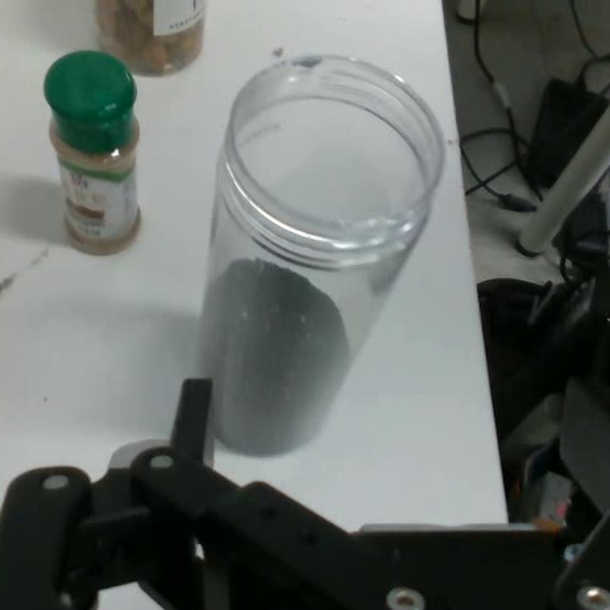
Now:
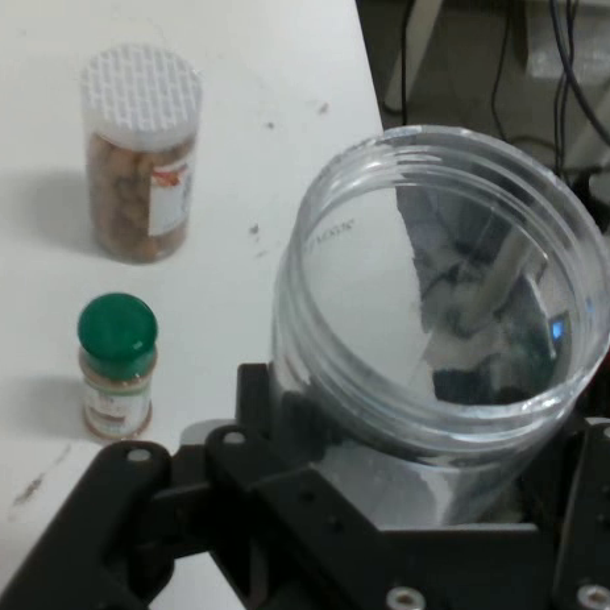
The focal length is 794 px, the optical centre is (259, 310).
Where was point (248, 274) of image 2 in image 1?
hidden
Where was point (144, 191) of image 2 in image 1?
out of view
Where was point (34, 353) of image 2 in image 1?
[20, 154]
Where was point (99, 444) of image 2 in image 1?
[78, 252]
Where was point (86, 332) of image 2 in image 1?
[52, 89]
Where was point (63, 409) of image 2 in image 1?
[45, 213]
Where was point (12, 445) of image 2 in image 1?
out of view
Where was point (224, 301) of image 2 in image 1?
hidden
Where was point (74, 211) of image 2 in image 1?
[80, 16]
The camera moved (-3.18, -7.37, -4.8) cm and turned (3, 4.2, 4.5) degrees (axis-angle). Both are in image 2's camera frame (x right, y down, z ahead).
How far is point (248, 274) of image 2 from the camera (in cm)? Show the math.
In image 1: hidden, so can't triangulate
Depth ≈ 51.2 cm
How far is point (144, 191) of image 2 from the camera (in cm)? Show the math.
In image 1: out of view, so can't triangulate
Depth ≈ 44.6 cm
